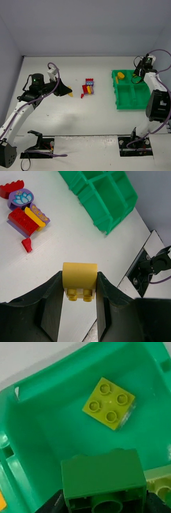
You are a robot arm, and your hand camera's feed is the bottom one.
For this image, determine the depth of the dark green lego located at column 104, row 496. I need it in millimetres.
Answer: 127 millimetres.
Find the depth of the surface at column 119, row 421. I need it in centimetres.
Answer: 24.0 centimetres.
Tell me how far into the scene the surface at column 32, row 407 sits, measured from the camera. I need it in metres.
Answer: 0.248 metres.
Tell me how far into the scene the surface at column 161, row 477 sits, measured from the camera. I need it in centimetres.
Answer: 22.0 centimetres.
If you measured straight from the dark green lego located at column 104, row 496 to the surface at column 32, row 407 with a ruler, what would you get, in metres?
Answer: 0.138 metres.
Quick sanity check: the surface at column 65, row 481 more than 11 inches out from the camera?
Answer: No.
